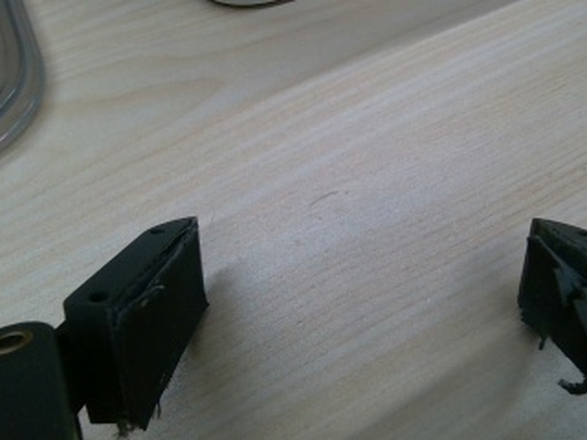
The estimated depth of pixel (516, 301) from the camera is 9.8 cm.
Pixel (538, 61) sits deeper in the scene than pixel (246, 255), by 2.5 cm.
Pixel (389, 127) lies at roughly 12.7 cm from the camera.
